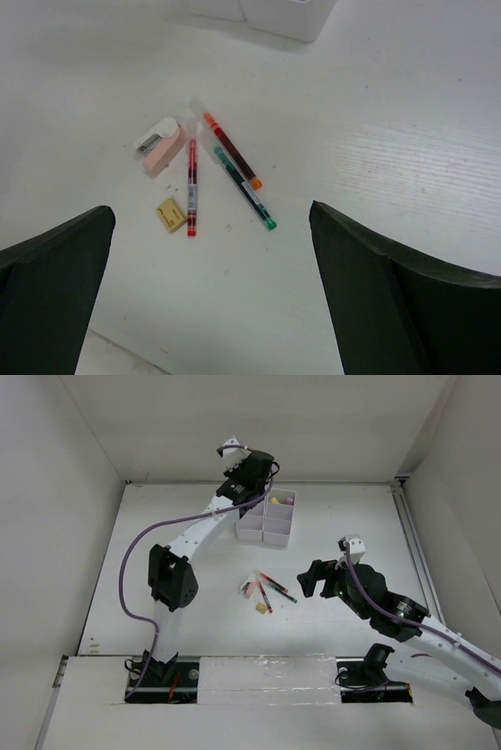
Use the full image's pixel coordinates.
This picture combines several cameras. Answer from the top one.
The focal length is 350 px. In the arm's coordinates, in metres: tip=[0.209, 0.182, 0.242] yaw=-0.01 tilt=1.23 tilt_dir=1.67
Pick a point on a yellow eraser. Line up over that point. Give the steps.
Yellow eraser: pixel (172, 215)
Spot straight below the gripper: (287, 256)
Error right in the image ≈ -0.122 m
Error up in the image ≈ 0.049 m
Image right, in the arm's axes = (cos(yaw), sin(yaw)) = (cos(-0.01), sin(-0.01)) = (1.000, -0.010)
Image up, in the arm's axes = (-sin(yaw), cos(yaw)) = (0.010, 1.000)
Move = error right * image right + error up * image up = -0.122 * (1.000, -0.010) + 0.049 * (0.010, 1.000) = (-0.122, 0.050) m
Target = tip + move = (0.209, 0.182) + (-0.122, 0.050) = (0.087, 0.232) m
Distance to move = sqrt((-0.122)^2 + 0.050^2) = 0.132 m
Lined up before moving (within 0.02 m)? 0.132 >= 0.02, so no
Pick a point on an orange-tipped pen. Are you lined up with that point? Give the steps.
Orange-tipped pen: pixel (231, 152)
Spot straight below the gripper: (287, 256)
Error right in the image ≈ -0.053 m
Error up in the image ≈ 0.115 m
Image right, in the arm's axes = (cos(yaw), sin(yaw)) = (cos(-0.01), sin(-0.01)) = (1.000, -0.010)
Image up, in the arm's axes = (-sin(yaw), cos(yaw)) = (0.010, 1.000)
Move = error right * image right + error up * image up = -0.053 * (1.000, -0.010) + 0.115 * (0.010, 1.000) = (-0.052, 0.116) m
Target = tip + move = (0.209, 0.182) + (-0.052, 0.116) = (0.157, 0.298) m
Distance to move = sqrt((-0.052)^2 + 0.116^2) = 0.127 m
Lined up (within 0.02 m)? 0.127 >= 0.02, so no
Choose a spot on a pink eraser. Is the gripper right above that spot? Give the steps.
Pink eraser: pixel (160, 145)
Spot straight below the gripper: (287, 256)
Error right in the image ≈ -0.133 m
Error up in the image ≈ 0.128 m
Image right, in the arm's axes = (cos(yaw), sin(yaw)) = (cos(-0.01), sin(-0.01)) = (1.000, -0.010)
Image up, in the arm's axes = (-sin(yaw), cos(yaw)) = (0.010, 1.000)
Move = error right * image right + error up * image up = -0.133 * (1.000, -0.010) + 0.128 * (0.010, 1.000) = (-0.132, 0.129) m
Target = tip + move = (0.209, 0.182) + (-0.132, 0.129) = (0.077, 0.311) m
Distance to move = sqrt((-0.132)^2 + 0.129^2) = 0.185 m
Lined up (within 0.02 m)? 0.185 >= 0.02, so no
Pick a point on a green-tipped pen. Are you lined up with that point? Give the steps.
Green-tipped pen: pixel (246, 190)
Spot straight below the gripper: (287, 256)
Error right in the image ≈ -0.039 m
Error up in the image ≈ 0.071 m
Image right, in the arm's axes = (cos(yaw), sin(yaw)) = (cos(-0.01), sin(-0.01)) = (1.000, -0.010)
Image up, in the arm's axes = (-sin(yaw), cos(yaw)) = (0.010, 1.000)
Move = error right * image right + error up * image up = -0.039 * (1.000, -0.010) + 0.071 * (0.010, 1.000) = (-0.038, 0.071) m
Target = tip + move = (0.209, 0.182) + (-0.038, 0.071) = (0.171, 0.253) m
Distance to move = sqrt((-0.038)^2 + 0.071^2) = 0.081 m
Lined up (within 0.02 m)? 0.081 >= 0.02, so no
